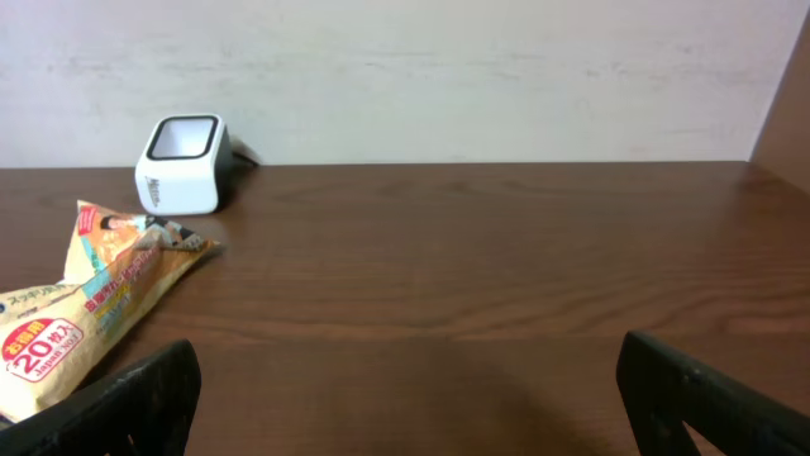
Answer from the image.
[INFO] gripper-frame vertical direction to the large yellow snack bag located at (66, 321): Down.
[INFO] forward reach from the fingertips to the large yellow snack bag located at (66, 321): 14.2 cm.
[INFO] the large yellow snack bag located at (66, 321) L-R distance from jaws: 21.9 cm left.
